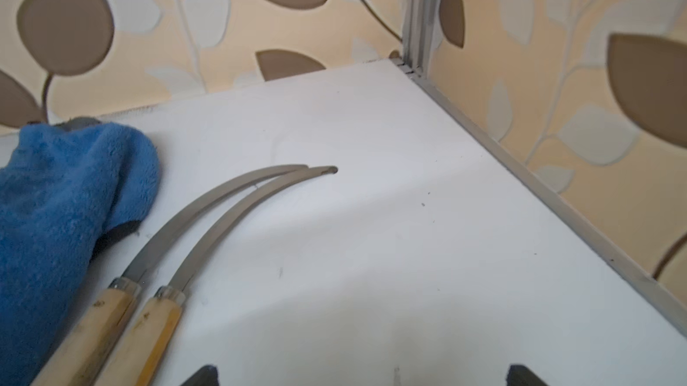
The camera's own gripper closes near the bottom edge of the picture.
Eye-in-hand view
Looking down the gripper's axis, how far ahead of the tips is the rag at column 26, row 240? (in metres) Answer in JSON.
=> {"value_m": 0.098}
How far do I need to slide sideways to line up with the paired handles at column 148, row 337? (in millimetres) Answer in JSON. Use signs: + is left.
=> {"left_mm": 127}
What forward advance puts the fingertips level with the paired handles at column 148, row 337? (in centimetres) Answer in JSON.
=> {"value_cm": 6.2}
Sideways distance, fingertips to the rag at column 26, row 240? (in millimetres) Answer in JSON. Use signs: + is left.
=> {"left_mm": 218}
